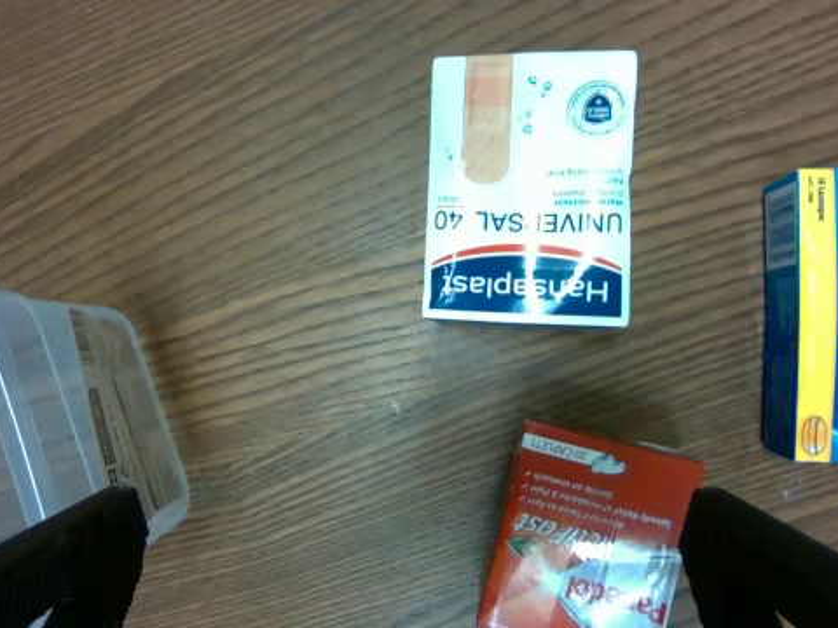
Along the gripper's pointing direction, the container at (x=9, y=417) lies ahead of the fingertips by 7.5 centimetres.
The gripper is lined up with the red box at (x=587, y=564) once it moves 7.0 centimetres to the right and 10.9 centimetres down.
Horizontally, the container at (x=9, y=417) is offset from the gripper to the left.
The estimated depth of the red box from the camera is 21.8 centimetres.
